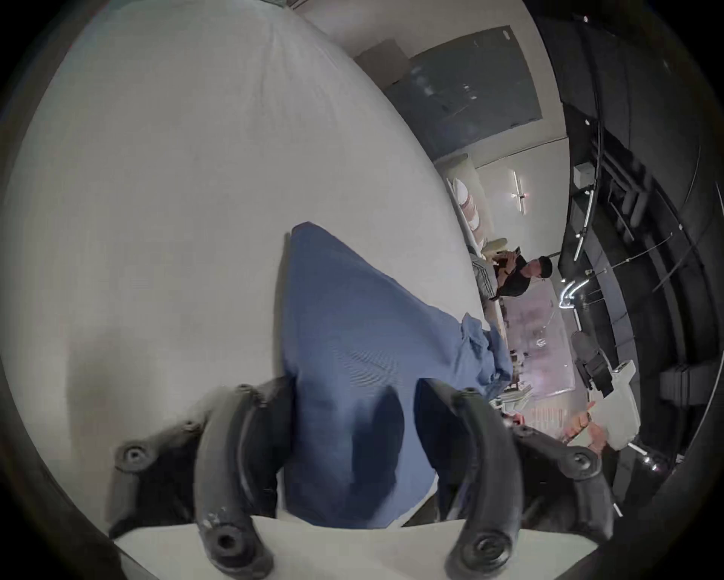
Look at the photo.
Please estimate how far point (515, 331) lies from point (442, 138). Report lengths in meters. 6.47 meters
Which is nearest the camera out of point (532, 181) and point (508, 243)? point (532, 181)
Measured from the camera, is point (515, 331) farther than point (440, 151)? yes
From the camera's point of view, is point (511, 234) more than 3 meters away? yes
Is point (442, 138) less than 5.2 meters out from the lens? yes
